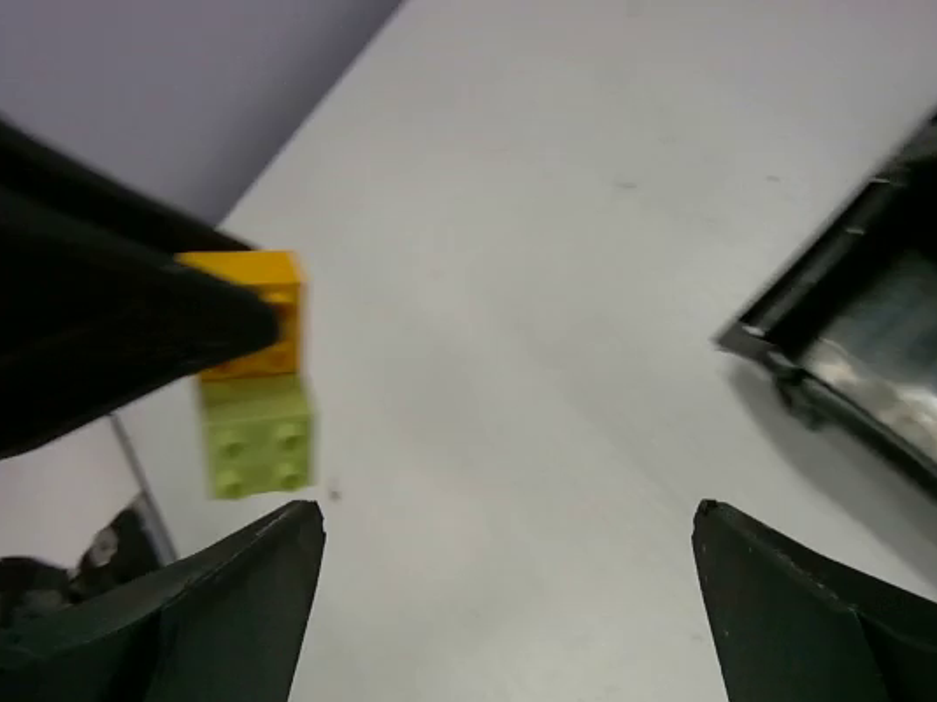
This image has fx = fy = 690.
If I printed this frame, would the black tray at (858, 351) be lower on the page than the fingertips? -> No.
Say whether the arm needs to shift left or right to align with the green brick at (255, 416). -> With the gripper as reference, the green brick at (255, 416) sits to the left.
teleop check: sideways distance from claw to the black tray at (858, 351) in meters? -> Lining my fingers up with the black tray at (858, 351) takes a sideways move of 0.173 m to the right.
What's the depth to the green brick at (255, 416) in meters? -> In camera coordinates, the green brick at (255, 416) has a depth of 0.194 m.
